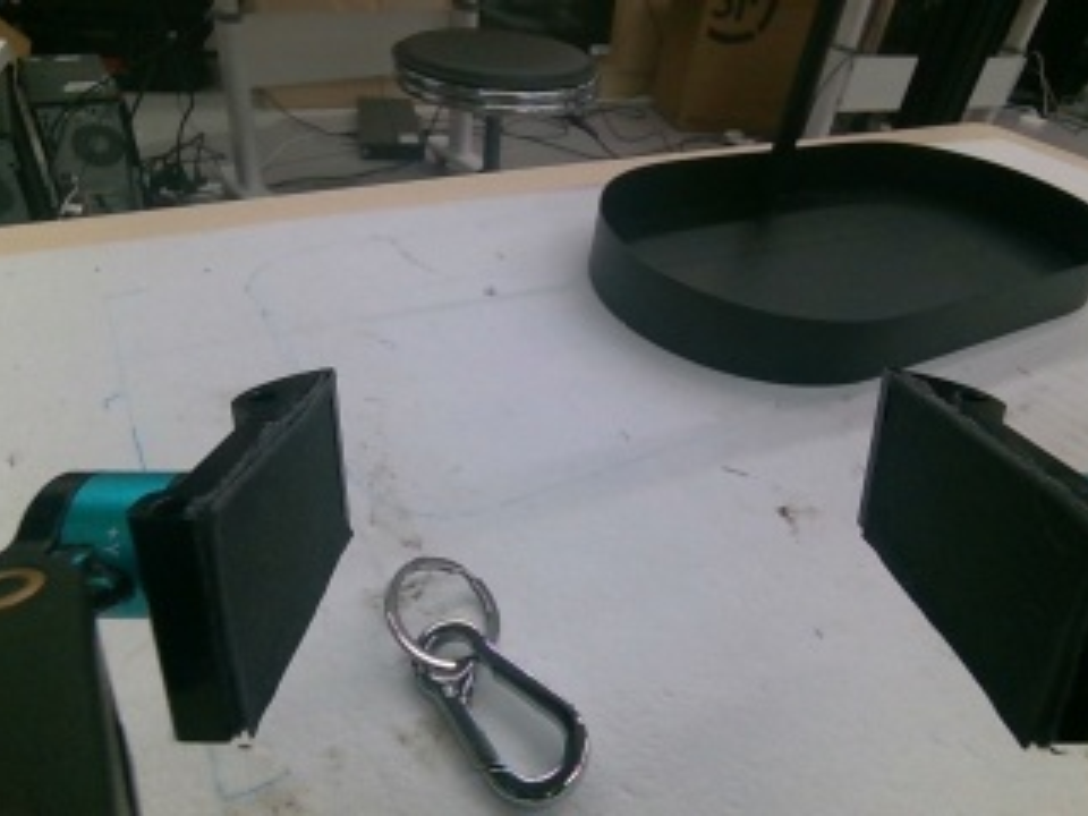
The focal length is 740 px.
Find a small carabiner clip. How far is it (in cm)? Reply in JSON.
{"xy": [447, 688], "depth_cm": 16.9}
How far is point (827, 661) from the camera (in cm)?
19.0
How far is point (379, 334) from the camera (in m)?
0.285
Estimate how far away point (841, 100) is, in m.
2.125
